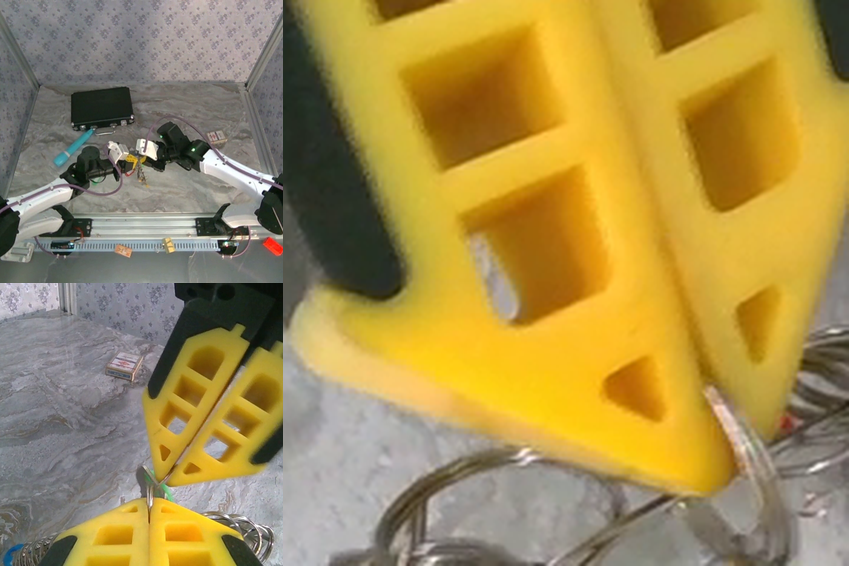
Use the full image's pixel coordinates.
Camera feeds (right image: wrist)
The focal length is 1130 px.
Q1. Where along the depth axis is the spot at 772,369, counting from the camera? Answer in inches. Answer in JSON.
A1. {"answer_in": 3.7}

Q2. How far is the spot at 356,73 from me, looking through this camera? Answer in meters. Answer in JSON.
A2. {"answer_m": 0.075}

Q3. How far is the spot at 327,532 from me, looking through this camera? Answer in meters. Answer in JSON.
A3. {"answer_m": 0.265}

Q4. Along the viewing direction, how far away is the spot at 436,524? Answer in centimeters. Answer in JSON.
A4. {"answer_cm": 26.5}

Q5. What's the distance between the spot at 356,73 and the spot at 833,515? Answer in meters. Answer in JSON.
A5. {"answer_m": 0.215}

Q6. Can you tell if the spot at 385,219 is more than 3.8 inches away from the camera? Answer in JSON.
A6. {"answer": false}

